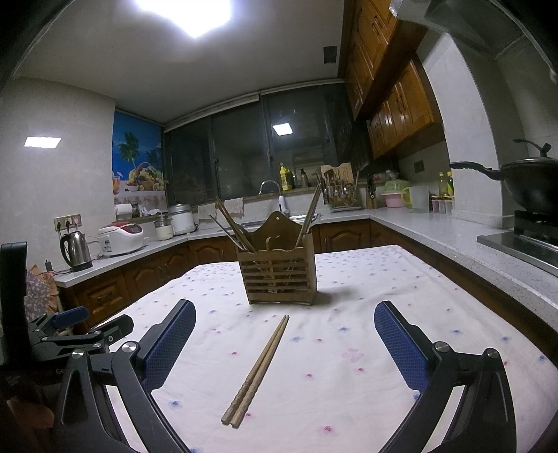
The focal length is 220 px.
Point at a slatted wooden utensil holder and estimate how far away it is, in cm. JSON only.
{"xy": [276, 276], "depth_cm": 41.4}
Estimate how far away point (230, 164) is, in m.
2.215
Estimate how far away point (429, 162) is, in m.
1.238
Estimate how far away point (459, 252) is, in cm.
36.0
